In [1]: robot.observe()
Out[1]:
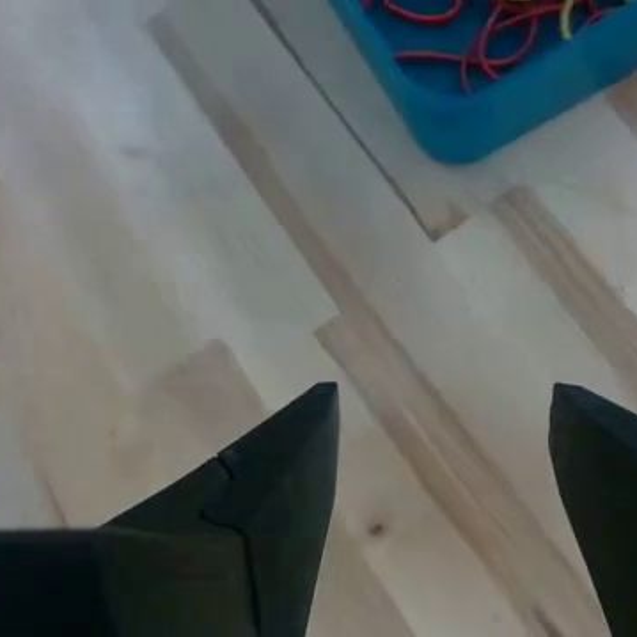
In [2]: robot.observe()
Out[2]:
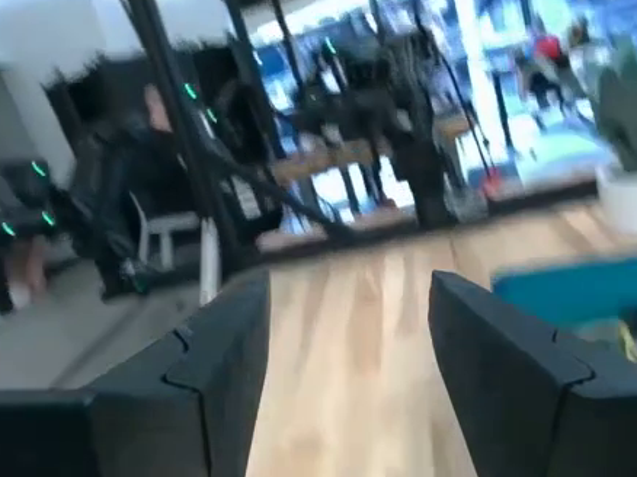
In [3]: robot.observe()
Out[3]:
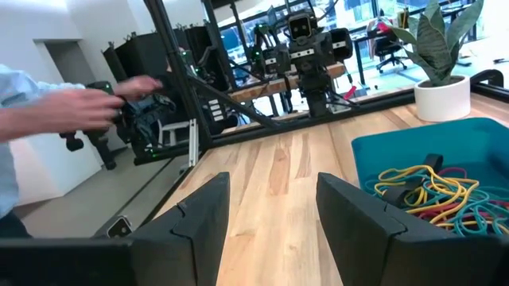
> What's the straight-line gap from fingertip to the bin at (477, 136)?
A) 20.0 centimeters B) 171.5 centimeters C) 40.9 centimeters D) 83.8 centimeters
C)
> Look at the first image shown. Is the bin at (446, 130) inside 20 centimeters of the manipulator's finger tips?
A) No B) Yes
B)
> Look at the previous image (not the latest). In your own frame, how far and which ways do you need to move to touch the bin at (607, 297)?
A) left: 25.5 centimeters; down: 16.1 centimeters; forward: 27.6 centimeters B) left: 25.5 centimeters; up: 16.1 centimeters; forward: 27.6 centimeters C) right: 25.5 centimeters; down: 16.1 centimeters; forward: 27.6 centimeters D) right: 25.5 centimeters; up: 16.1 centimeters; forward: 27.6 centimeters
C)
